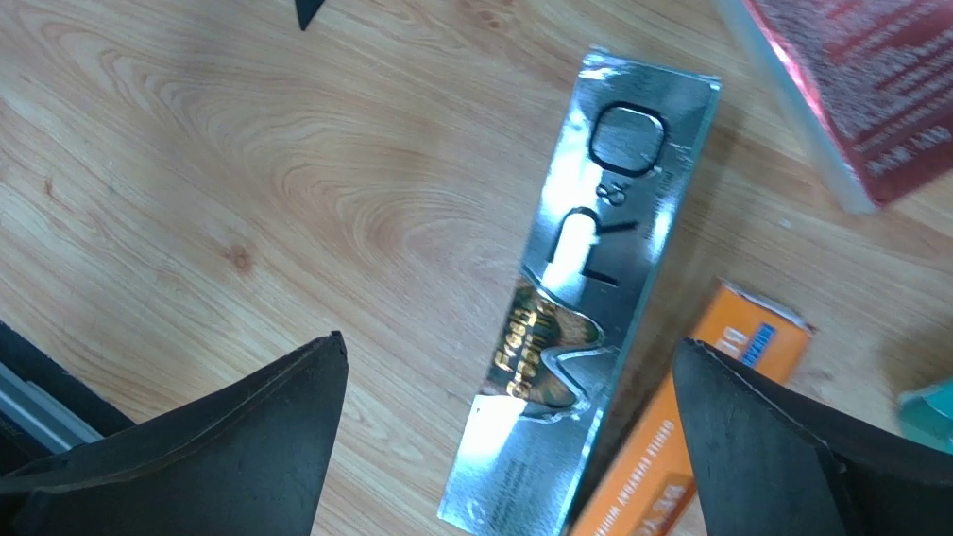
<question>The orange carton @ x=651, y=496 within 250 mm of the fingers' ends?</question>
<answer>Yes.</answer>
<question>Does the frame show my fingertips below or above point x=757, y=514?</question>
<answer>Above.</answer>
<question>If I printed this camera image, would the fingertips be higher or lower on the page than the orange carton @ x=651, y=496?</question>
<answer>Higher.</answer>
